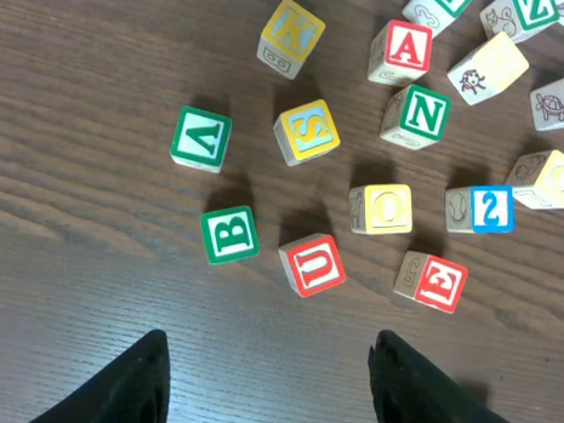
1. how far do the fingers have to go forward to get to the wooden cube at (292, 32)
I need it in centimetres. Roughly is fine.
Roughly 19 cm.
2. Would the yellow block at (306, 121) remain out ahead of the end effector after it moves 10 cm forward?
yes
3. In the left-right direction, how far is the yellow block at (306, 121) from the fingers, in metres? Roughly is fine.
Approximately 0.02 m right.
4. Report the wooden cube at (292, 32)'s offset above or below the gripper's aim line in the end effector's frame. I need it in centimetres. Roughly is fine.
Shift 7 cm up.
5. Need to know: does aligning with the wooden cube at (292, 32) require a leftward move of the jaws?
no
